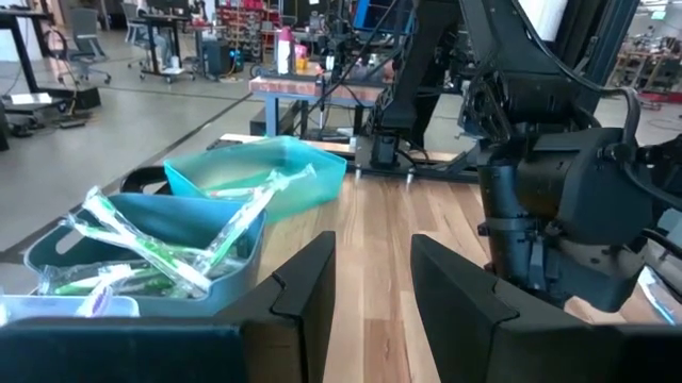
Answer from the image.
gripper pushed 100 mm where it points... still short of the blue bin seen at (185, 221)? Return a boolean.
true
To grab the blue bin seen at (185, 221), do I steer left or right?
left
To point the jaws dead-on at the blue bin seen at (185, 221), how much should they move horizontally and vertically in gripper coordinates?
left 208 mm, then down 124 mm
